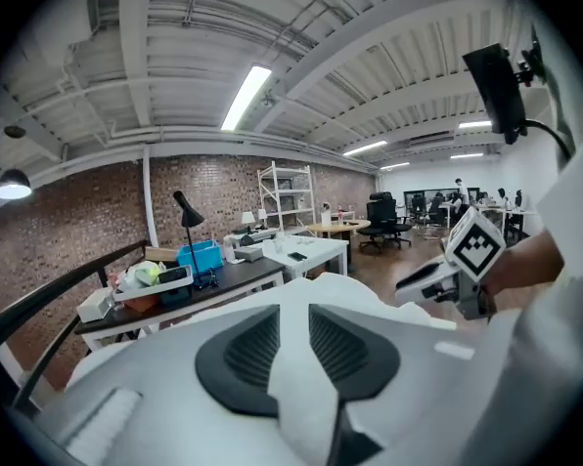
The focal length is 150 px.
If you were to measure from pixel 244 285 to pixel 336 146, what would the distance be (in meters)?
5.077

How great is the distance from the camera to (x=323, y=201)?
4390 millimetres

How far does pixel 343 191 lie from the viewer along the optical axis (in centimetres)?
506.1

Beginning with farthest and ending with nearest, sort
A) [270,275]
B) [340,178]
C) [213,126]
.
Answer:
1. [340,178]
2. [213,126]
3. [270,275]

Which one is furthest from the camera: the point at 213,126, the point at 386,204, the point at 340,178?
the point at 340,178

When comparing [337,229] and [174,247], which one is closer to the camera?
[337,229]

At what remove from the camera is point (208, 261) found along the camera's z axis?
90.9 cm

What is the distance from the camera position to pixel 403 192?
17.954 ft

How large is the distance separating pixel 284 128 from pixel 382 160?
4.940 meters

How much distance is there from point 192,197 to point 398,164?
278.05 inches

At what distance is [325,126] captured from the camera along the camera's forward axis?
2.977m

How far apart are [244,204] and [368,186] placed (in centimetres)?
587.4

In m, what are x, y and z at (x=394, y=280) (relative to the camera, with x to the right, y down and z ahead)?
(1.383, 0.643, 1.706)

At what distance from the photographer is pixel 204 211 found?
2.476 meters

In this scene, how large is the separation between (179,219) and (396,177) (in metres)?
7.611

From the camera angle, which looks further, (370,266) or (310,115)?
(310,115)

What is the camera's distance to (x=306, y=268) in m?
0.891

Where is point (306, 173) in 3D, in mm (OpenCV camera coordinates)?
(338, -1328, 3147)

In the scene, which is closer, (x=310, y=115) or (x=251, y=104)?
(x=251, y=104)

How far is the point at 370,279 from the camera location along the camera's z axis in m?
1.865

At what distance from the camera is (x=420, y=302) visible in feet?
0.592

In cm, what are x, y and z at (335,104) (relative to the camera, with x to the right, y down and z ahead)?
(84.3, -248.9, 225.5)

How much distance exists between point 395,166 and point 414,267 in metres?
5.415
